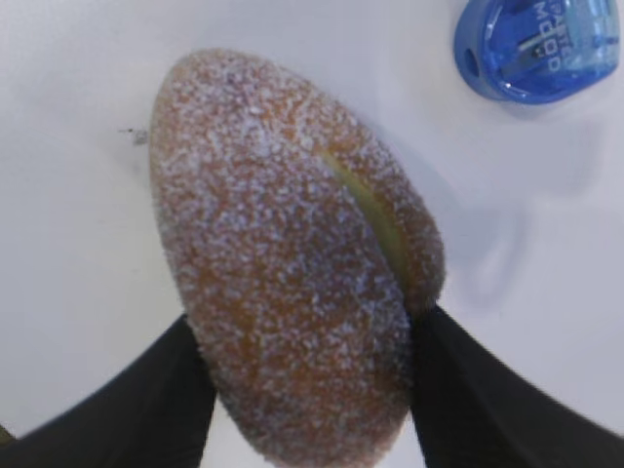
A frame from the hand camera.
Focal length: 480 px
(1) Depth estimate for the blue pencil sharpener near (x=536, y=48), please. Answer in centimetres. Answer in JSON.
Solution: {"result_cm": 12.9}
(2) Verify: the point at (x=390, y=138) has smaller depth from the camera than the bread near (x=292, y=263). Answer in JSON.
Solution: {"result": false}
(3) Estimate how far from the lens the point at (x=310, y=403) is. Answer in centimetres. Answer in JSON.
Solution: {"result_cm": 9.2}
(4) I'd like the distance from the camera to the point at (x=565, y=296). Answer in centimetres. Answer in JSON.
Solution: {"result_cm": 16.8}
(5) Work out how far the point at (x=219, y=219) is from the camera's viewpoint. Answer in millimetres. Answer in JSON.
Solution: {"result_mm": 87}
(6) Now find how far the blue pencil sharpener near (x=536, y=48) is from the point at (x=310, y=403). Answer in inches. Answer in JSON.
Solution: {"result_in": 4.2}
